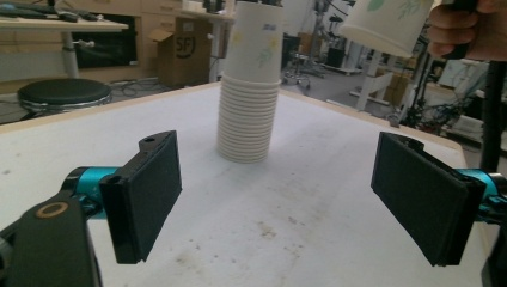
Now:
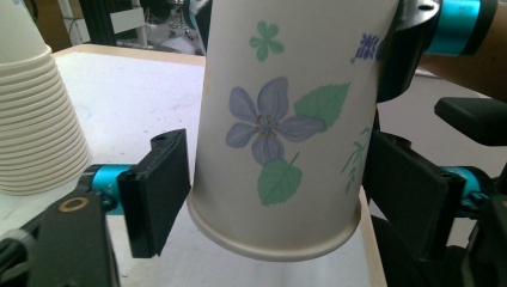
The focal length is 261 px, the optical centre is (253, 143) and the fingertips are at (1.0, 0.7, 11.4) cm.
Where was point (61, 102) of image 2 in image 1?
[270, 113]
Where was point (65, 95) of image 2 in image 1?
[273, 110]
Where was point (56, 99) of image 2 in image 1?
[267, 111]
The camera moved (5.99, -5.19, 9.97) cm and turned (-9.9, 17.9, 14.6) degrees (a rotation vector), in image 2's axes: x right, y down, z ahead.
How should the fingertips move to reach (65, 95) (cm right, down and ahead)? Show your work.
Match in image 1: (273, 110)
Lens distortion: small
Without the rotation = (273, 110) rotated by (9.9, -17.9, -14.6) degrees = (174, 68)
Shift in x = 174 − 65 = 109 px
Pixels from centre = 174 − 253 = -79 px
Depth = (focal length × move right − pixels from centre × move ahead) / shift = (261 × 5.99 − (-79) × 9.97) / 109 = (1563.39 − (-787.63)) / 109 = 2351.02 / 109 = 21.6 cm
Right of the camera ≈ -15.8 cm
Down from the camera ≈ -4.1 cm
From the fingertips = (right, down, depth) − fingertips = (-15.8, -4.1, 21.6) − (1.0, 0.7, 11.4) = (-16.8, -4.8, 10.2) cm
Would closing now pinch that exact spot? no
